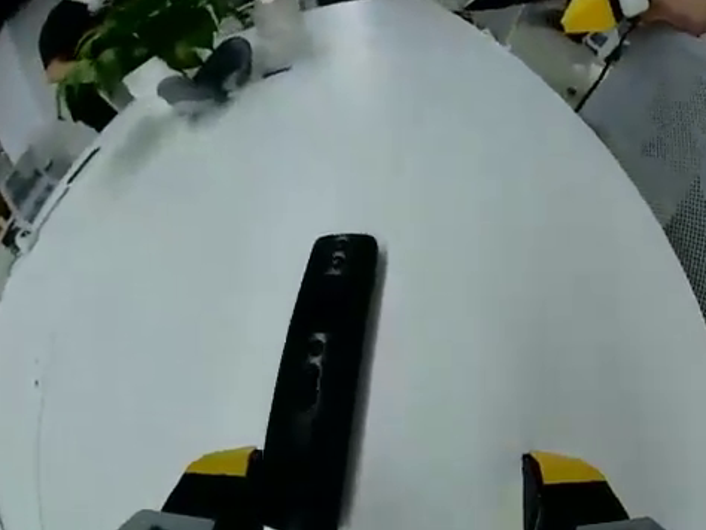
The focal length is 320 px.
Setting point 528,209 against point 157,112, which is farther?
point 157,112

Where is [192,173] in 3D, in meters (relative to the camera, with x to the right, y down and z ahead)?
(-0.171, -0.099, 0.294)

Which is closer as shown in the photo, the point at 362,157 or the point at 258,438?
the point at 258,438

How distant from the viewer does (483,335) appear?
0.457 ft

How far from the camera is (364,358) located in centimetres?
14.6

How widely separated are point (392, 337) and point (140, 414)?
0.169 metres

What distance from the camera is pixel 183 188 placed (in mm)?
281

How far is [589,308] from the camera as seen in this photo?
0.132 metres

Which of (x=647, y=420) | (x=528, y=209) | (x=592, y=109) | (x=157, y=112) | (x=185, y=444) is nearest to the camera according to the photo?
(x=647, y=420)

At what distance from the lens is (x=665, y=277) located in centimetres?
12.7

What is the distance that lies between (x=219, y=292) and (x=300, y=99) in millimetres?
262

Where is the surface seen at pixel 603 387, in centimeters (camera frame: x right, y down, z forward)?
(12.0, 5.7, 10.7)

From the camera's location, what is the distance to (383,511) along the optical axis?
0.338 ft

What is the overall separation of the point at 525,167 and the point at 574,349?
0.140 m

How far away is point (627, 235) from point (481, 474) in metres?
0.178

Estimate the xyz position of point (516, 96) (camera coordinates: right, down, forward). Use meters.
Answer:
(0.165, -0.188, 0.270)

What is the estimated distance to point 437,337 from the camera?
0.144 meters

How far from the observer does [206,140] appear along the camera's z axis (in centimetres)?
33.6

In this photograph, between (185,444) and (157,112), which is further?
(157,112)

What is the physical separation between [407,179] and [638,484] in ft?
0.769

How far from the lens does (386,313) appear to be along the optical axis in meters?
0.157

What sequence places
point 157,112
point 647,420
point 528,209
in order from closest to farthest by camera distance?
1. point 647,420
2. point 528,209
3. point 157,112

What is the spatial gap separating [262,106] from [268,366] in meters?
0.330
